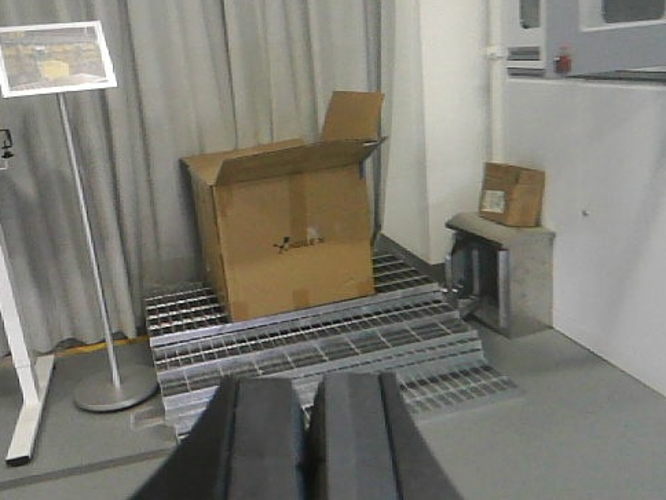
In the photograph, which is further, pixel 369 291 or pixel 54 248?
pixel 54 248

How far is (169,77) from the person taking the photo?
249.2cm

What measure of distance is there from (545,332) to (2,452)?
1.78m

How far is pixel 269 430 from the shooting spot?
0.10 meters

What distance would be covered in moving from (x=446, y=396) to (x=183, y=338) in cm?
81.0

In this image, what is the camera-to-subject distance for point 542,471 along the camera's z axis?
5.482 feet

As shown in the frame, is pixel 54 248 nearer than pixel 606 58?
No

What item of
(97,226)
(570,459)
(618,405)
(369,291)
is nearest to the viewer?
(570,459)

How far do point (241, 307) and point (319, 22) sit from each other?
44.38 inches

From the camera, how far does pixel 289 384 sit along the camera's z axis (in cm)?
11.0

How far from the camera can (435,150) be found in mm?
2703

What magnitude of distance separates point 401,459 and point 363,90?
102.81 inches

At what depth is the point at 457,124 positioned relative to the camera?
8.836 feet

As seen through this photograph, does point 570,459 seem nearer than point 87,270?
Yes

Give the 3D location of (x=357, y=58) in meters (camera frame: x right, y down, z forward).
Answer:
(0.091, -0.728, 2.586)

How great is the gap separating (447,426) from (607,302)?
2.187 ft

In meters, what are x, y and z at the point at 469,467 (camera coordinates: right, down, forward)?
(0.338, 0.539, 1.704)

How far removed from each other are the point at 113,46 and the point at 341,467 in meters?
2.51

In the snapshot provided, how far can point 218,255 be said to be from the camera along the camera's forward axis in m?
2.13

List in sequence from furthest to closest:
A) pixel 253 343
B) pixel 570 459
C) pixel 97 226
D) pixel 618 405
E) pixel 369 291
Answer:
pixel 97 226
pixel 369 291
pixel 253 343
pixel 618 405
pixel 570 459

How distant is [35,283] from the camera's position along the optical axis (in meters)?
2.44

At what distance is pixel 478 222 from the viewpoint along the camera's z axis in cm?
245.0

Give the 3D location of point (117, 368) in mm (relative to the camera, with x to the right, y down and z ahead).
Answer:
(-691, 380, 2159)
